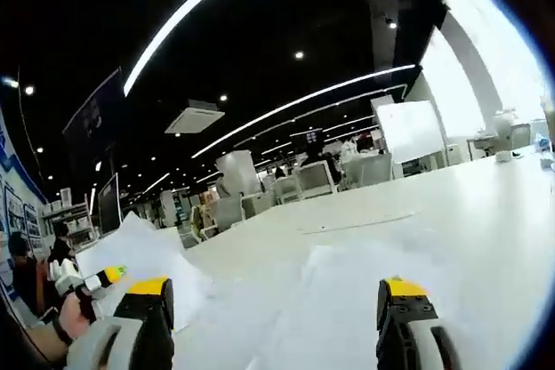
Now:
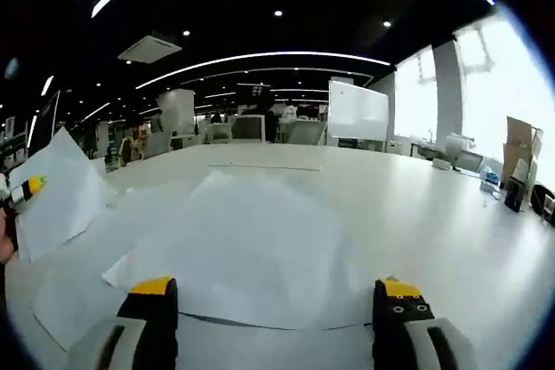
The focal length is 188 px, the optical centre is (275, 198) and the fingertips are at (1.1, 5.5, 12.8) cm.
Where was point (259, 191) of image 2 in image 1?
[369, 258]
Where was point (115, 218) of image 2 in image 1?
[222, 310]
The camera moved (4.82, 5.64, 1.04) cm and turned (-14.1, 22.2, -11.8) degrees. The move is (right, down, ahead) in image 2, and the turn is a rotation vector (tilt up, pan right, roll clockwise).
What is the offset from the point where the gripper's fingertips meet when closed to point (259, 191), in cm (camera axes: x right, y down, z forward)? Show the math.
In image 1: (369, 258)
Lens distortion: too large to triangulate
Depth by eye ~ 30.3 cm
Right of the camera = (x - centre x) * depth / focal length = (259 - 275) * 30.3 / 188 = -2.6 cm
Down from the camera = (y - centre y) * depth / focal length = (191 - 198) * 30.3 / 188 = -1.1 cm
Offset = (right, down, depth) - fingertips = (-2.6, -1.1, 30.3) - (1.1, 5.5, 12.8) = (-3.7, -6.6, 17.5) cm
Between the fingers? no
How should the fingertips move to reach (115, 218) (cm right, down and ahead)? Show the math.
In image 1: (222, 310)
Lens distortion: too large to triangulate
Depth by eye ~ 20.1 cm
Right of the camera ~ -23.7 cm
Down from the camera ~ 3.0 cm
Offset = (right, down, depth) - fingertips = (-23.7, 3.0, 20.1) - (1.1, 5.5, 12.8) = (-24.8, -2.5, 7.3) cm
Between the fingers? no
